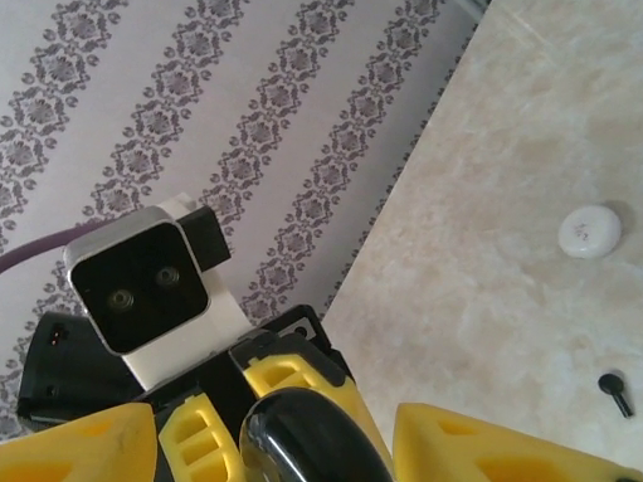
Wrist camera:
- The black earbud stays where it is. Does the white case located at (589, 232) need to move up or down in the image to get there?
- Down
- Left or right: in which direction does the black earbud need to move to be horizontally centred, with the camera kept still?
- Left
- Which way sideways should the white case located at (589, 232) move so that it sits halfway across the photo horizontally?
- Left
